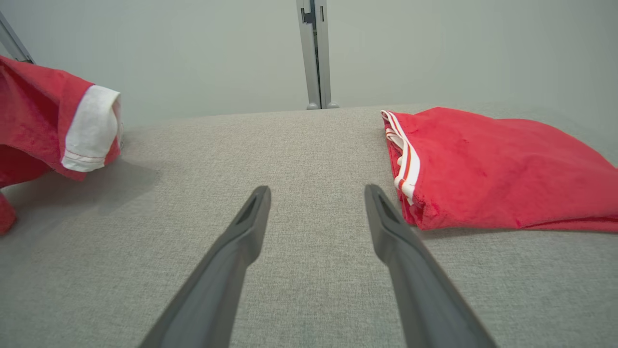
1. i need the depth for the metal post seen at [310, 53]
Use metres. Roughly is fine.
Approx. 0.70 metres.
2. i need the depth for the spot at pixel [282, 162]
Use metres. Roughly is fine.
Approx. 0.30 metres.
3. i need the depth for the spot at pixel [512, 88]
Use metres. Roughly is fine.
Approx. 0.68 metres.
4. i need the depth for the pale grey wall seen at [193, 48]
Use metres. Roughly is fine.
Approx. 0.73 metres.
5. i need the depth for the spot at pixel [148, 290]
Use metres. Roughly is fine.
Approx. 0.19 metres.
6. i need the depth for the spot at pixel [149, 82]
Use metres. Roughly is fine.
Approx. 0.81 metres.
